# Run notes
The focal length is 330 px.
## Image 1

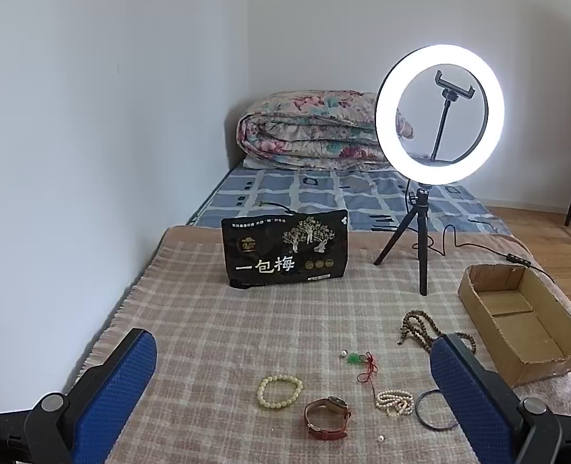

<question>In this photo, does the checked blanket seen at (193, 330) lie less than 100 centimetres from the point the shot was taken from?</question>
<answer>Yes.</answer>
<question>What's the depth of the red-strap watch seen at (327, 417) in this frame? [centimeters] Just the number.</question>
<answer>38.0</answer>
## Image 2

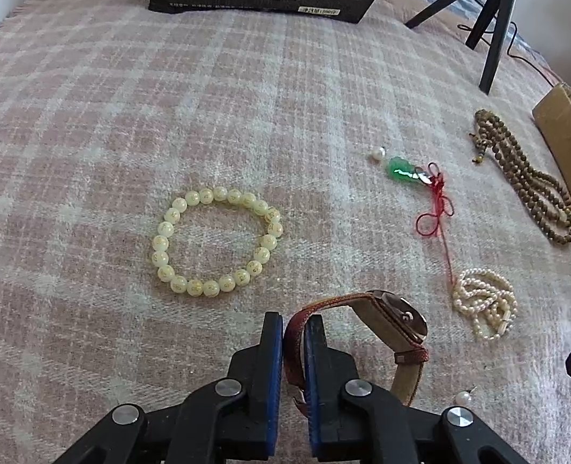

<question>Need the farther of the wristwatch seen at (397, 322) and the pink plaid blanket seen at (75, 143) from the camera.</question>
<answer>pink plaid blanket</answer>
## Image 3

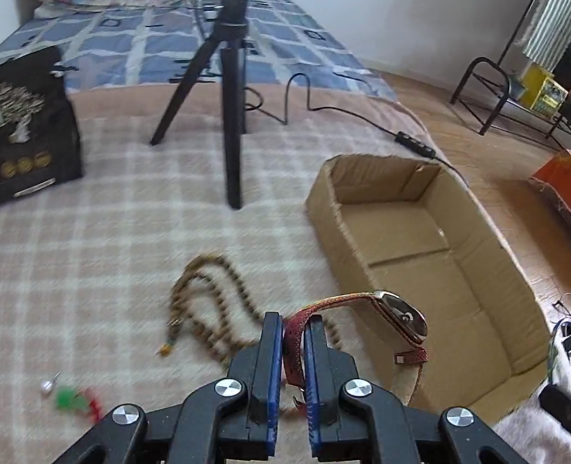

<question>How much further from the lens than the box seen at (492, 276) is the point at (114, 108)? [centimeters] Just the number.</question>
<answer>8.4</answer>
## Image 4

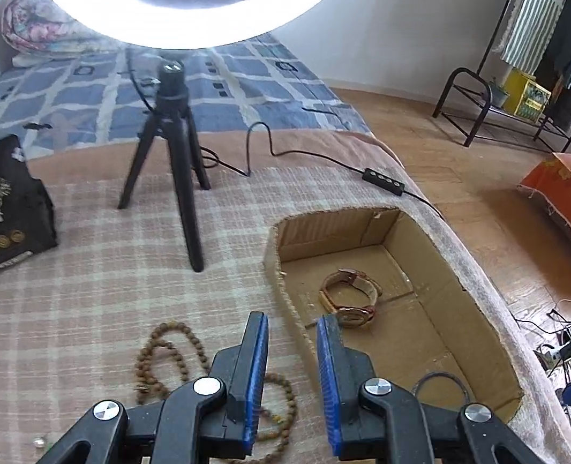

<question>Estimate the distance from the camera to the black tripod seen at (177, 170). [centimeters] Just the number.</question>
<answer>29.4</answer>
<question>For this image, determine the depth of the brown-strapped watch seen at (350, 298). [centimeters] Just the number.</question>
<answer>33.1</answer>
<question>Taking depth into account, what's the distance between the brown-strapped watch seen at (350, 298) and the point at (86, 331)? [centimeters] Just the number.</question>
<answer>26.3</answer>
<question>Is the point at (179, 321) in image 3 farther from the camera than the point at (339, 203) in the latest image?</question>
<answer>No.</answer>
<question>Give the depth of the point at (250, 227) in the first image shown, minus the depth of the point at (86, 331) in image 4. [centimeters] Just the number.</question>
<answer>34.1</answer>
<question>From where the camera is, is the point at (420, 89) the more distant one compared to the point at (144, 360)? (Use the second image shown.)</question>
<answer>Yes.</answer>
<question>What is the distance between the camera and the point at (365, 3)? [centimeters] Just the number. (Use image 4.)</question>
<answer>136.8</answer>
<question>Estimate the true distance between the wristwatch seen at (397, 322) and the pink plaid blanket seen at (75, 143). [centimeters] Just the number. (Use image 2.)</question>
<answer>19.7</answer>
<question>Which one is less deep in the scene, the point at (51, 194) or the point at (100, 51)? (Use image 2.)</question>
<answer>point at (51, 194)</answer>
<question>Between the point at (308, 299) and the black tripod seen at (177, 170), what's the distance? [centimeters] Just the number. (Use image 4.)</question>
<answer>17.8</answer>
